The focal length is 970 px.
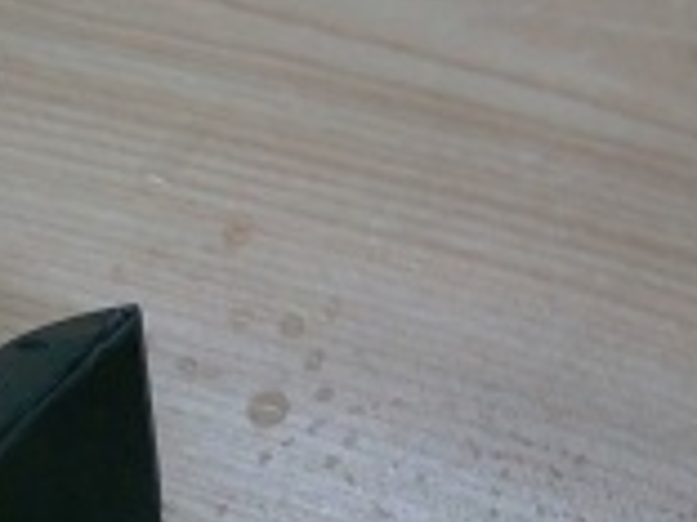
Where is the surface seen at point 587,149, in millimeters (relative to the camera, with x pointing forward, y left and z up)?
(152, -38, 18)

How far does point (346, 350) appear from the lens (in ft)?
0.47

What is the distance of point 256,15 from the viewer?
17.9 cm

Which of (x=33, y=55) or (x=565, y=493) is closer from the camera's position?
(x=565, y=493)

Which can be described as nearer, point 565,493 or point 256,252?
point 565,493

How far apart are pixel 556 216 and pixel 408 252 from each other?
0.02 metres

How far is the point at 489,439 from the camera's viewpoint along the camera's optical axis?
132 mm

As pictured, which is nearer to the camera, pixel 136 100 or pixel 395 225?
pixel 395 225

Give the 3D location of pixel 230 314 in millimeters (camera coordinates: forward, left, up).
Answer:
(150, 17, -8)

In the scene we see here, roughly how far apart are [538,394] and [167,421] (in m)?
0.05

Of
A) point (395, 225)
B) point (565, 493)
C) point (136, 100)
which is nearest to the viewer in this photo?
point (565, 493)

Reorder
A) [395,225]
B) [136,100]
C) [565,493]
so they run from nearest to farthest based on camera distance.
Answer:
[565,493] < [395,225] < [136,100]

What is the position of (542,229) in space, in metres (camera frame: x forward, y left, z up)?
(0.147, -0.030, 0.005)

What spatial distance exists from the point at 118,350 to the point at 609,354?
2.86 inches

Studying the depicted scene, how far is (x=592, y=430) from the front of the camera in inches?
5.12

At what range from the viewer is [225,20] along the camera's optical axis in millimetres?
180

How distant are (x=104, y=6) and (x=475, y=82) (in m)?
0.07

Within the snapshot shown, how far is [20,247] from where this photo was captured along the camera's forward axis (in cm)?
16.3

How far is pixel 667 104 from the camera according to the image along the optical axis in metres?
0.15

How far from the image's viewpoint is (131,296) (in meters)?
0.15

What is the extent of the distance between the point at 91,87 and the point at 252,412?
0.230ft

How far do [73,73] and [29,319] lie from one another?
0.157 ft

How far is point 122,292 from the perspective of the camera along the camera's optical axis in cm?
15.6
